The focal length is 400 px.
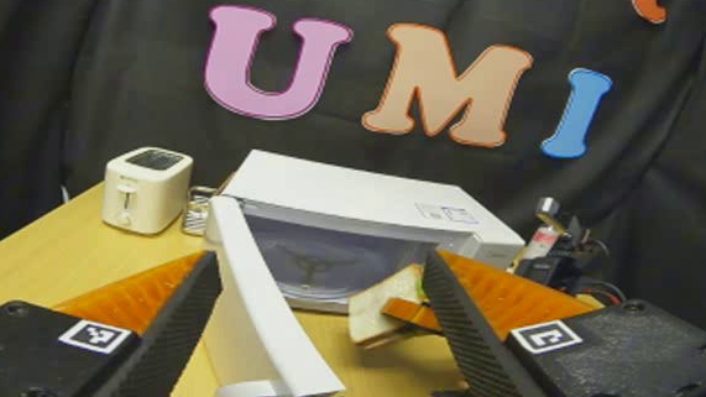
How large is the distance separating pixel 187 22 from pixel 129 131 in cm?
32.5

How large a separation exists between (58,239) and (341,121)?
653mm

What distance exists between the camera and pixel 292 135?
85.3 centimetres

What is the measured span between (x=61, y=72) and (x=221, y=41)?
1.299 ft

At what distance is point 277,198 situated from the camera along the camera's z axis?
1.896ft

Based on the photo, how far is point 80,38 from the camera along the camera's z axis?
2.203ft

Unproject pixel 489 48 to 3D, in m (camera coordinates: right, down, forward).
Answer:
(0.308, -0.358, 0.773)

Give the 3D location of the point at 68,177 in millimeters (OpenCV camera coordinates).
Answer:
(-715, -18, 816)

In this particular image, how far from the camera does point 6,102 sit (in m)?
0.554

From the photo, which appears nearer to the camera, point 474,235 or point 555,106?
point 474,235

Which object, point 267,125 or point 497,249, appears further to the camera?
point 267,125

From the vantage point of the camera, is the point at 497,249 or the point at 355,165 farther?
the point at 355,165

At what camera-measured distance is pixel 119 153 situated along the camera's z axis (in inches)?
32.91

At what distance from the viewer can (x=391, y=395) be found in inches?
19.71

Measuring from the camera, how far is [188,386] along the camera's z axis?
0.414 meters

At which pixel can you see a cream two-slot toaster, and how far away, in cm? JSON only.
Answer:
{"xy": [146, 189], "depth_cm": 65.2}

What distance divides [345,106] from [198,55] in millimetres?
354

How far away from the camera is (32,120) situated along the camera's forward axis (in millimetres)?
645
